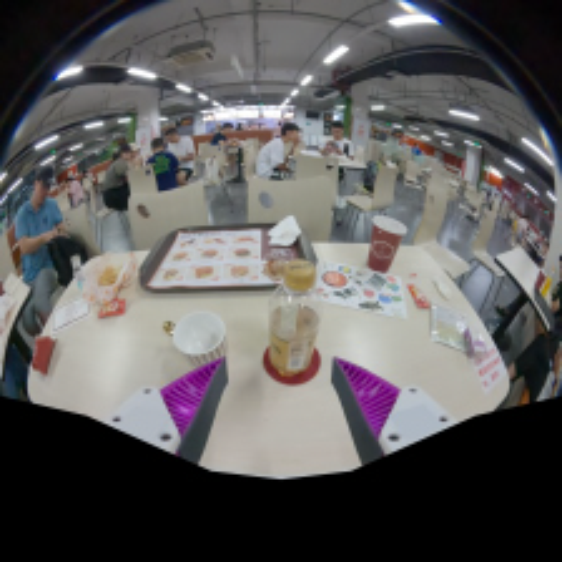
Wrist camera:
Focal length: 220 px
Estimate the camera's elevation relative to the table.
about 303 mm
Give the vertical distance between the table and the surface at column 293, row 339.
about 107 mm
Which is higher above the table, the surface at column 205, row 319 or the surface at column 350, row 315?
the surface at column 205, row 319
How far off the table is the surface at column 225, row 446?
about 0 mm
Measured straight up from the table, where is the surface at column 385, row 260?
about 35 mm
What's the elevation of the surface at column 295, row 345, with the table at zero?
about 96 mm
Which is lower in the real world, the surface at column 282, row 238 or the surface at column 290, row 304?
the surface at column 282, row 238
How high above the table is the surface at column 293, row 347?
about 91 mm
